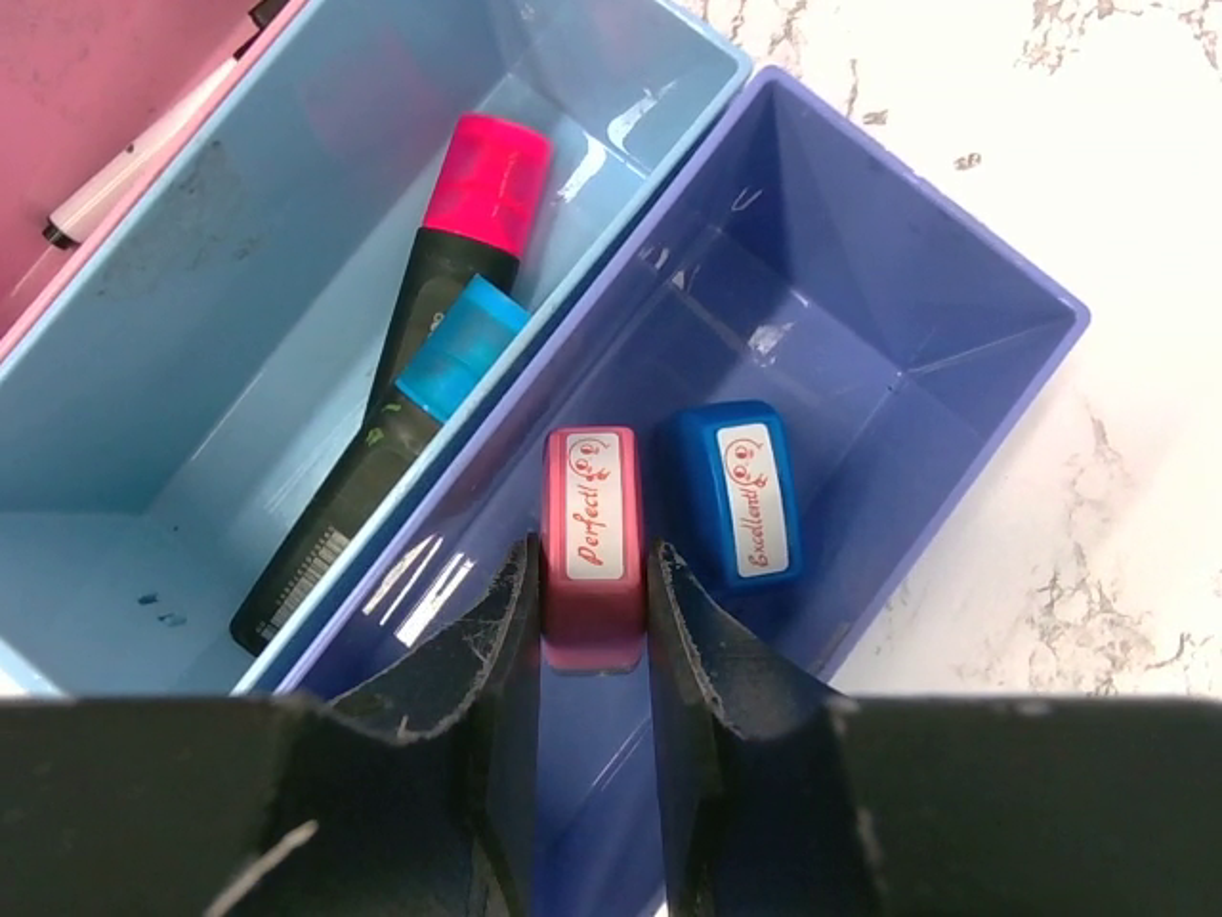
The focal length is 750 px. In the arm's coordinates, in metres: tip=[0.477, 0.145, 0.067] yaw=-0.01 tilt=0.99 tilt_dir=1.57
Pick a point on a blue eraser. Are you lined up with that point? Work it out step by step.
Blue eraser: at (722, 453)
Spot straight below the gripper: (598, 564)
Gap right in the image ≈ 0.025 m
Gap up in the image ≈ 0.021 m
Image right, in the arm's axes = (cos(yaw), sin(yaw)) = (cos(-0.01), sin(-0.01)) = (1.000, -0.010)
Image up, in the arm's axes = (-sin(yaw), cos(yaw)) = (0.010, 1.000)
Move = gap right × image right + gap up × image up = 0.025 × (1.000, -0.010) + 0.021 × (0.010, 1.000) = (0.025, 0.021) m
New position = tip + move = (0.477, 0.145) + (0.025, 0.021) = (0.502, 0.166) m
Length of the move = √(0.025² + 0.021²) = 0.033 m
Lined up (within 0.02 m)? 0.033 ≥ 0.02, so no
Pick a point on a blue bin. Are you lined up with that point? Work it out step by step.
Blue bin: at (184, 396)
Spot straight below the gripper: (598, 564)
Gap right in the image ≈ -0.101 m
Gap up in the image ≈ 0.041 m
Image right, in the arm's axes = (cos(yaw), sin(yaw)) = (cos(-0.01), sin(-0.01)) = (1.000, -0.010)
Image up, in the arm's axes = (-sin(yaw), cos(yaw)) = (0.010, 1.000)
Move = gap right × image right + gap up × image up = -0.101 × (1.000, -0.010) + 0.041 × (0.010, 1.000) = (-0.101, 0.042) m
New position = tip + move = (0.477, 0.145) + (-0.101, 0.042) = (0.376, 0.187) m
Length of the move = √((-0.101)² + 0.042²) = 0.109 m
Lined up (within 0.02 m)? 0.109 ≥ 0.02, so no
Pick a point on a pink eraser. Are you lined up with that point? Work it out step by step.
Pink eraser: at (592, 469)
Spot straight below the gripper: (598, 564)
Gap right in the image ≈ 0.000 m
Gap up in the image ≈ 0.018 m
Image right, in the arm's axes = (cos(yaw), sin(yaw)) = (cos(-0.01), sin(-0.01)) = (1.000, -0.010)
Image up, in the arm's axes = (-sin(yaw), cos(yaw)) = (0.010, 1.000)
Move = gap right × image right + gap up × image up = 0.000 × (1.000, -0.010) + 0.018 × (0.010, 1.000) = (0.000, 0.018) m
New position = tip + move = (0.477, 0.145) + (0.000, 0.018) = (0.477, 0.163) m
Length of the move = √(0.000² + 0.018²) = 0.018 m
Lined up (within 0.02 m)? 0.018 < 0.02, so yes
